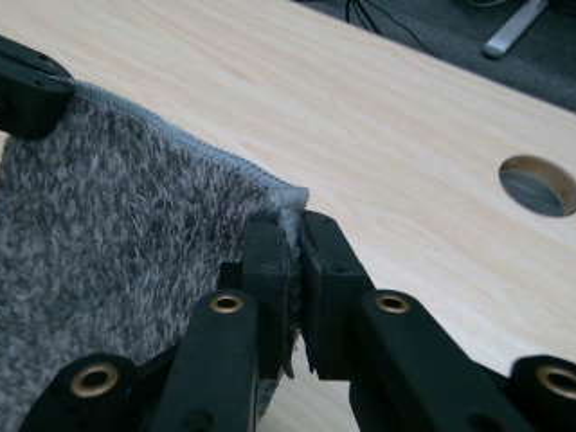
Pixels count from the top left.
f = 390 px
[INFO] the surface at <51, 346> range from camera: 13.9 cm
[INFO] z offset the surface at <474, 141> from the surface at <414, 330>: 21.5 cm
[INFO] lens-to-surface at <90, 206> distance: 12.0 cm
